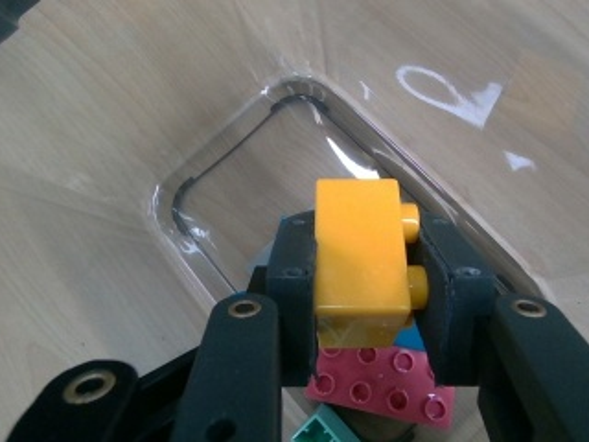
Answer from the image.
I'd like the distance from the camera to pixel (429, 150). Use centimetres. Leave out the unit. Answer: 20.6
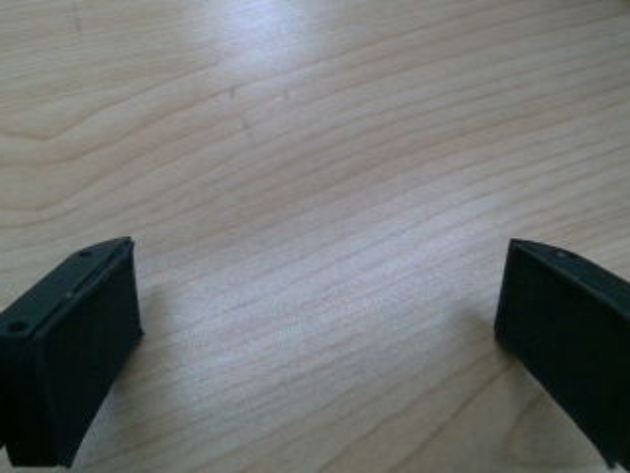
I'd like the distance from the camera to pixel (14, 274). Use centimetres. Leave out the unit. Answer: 10.1
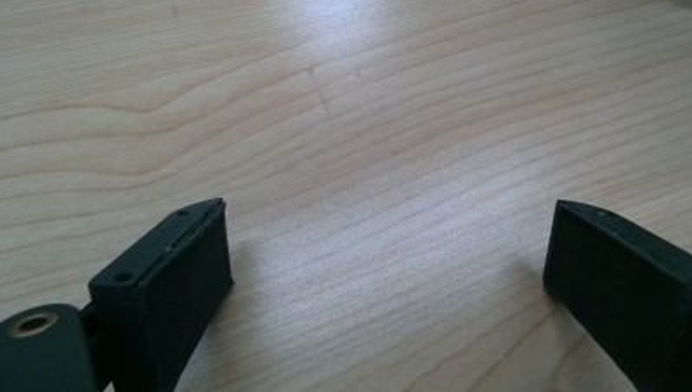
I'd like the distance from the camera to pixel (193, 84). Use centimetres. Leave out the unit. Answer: 13.4
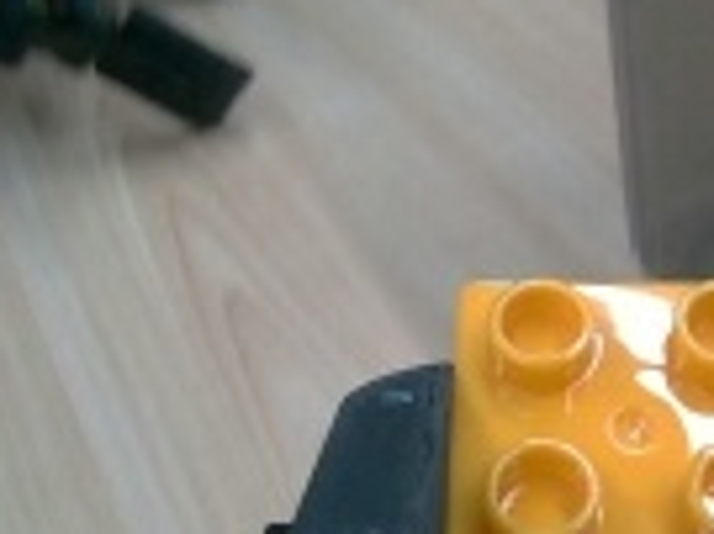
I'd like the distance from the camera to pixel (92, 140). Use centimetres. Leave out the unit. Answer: 37.1
